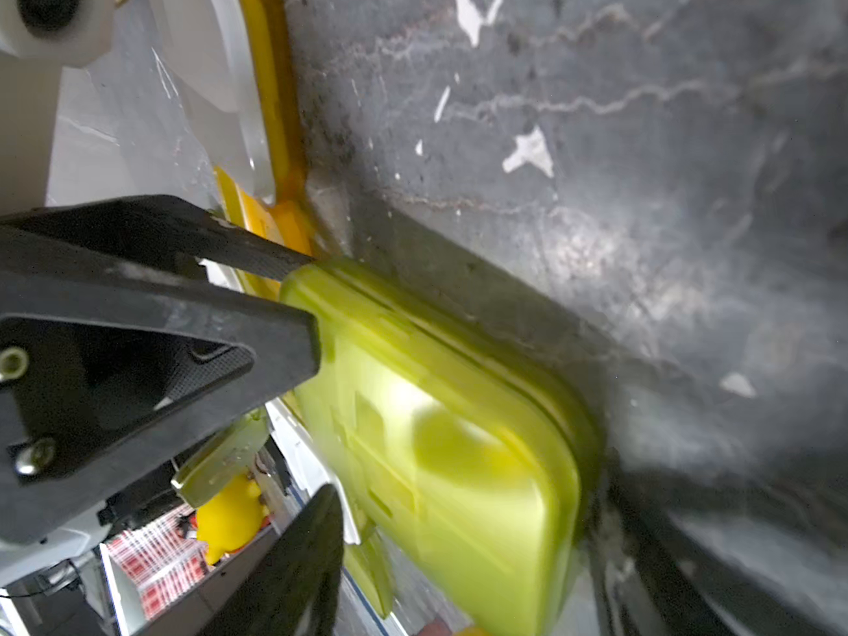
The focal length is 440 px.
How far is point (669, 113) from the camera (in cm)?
5.9
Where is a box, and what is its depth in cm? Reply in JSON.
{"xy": [444, 438], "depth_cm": 9.4}
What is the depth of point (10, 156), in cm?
11.8
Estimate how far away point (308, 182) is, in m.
0.150
